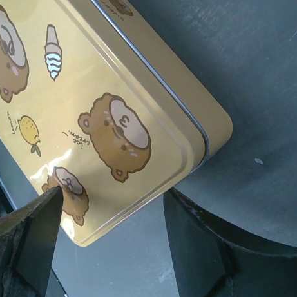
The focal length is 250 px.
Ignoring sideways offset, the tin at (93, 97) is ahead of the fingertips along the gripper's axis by 14 millimeters.
